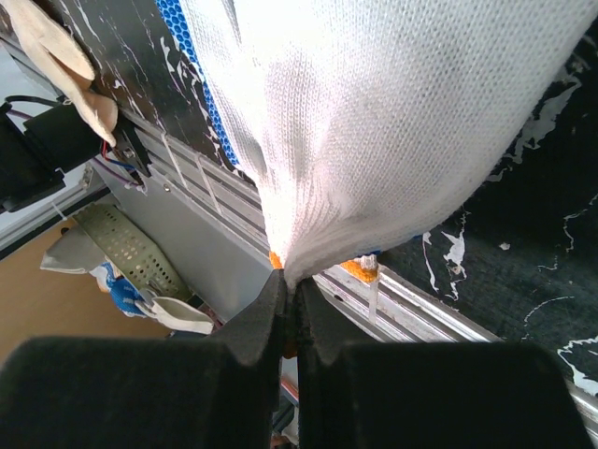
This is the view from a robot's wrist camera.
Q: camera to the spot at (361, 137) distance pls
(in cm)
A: 10.8 cm
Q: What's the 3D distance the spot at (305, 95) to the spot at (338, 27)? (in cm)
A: 2.5 cm
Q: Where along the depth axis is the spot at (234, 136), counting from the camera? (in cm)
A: 16.1 cm
